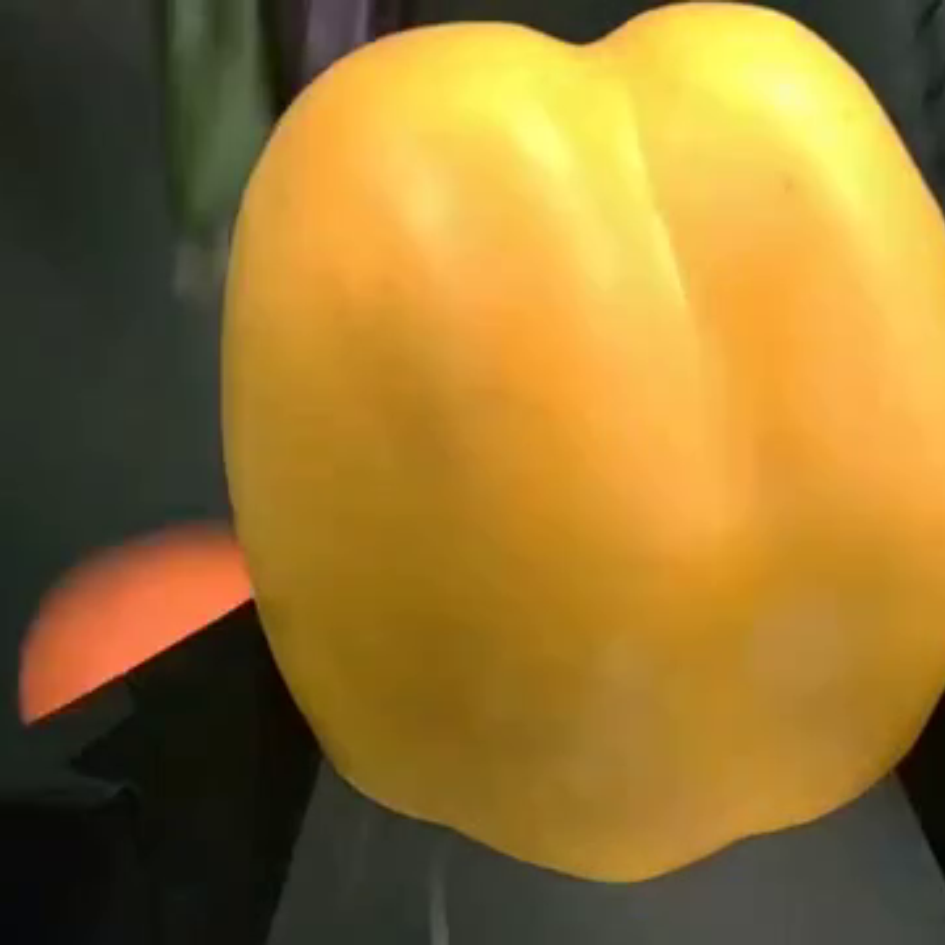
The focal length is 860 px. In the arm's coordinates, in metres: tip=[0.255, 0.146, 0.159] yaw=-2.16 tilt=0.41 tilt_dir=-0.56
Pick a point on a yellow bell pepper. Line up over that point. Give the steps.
Yellow bell pepper: at (607, 418)
Where the gripper would land: (621, 615)
Gap right in the picture ≈ -0.005 m
Gap up in the picture ≈ 0.021 m
Picture right, in the arm's axes = (cos(yaw), sin(yaw)) = (cos(-2.16), sin(-2.16)) = (-0.556, -0.831)
Picture up, in the arm's axes = (-sin(yaw), cos(yaw)) = (0.831, -0.556)
Move = gap right × picture right + gap up × picture up = -0.005 × (-0.556, -0.831) + 0.021 × (0.831, -0.556) = (0.020, -0.008) m
New position = tip + move = (0.255, 0.146) + (0.020, -0.008) = (0.275, 0.138) m
Length of the move = √(0.020² + (-0.008)²) = 0.022 m
Lined up before the move (within 0.02 m)? 0.022 ≥ 0.02, so no
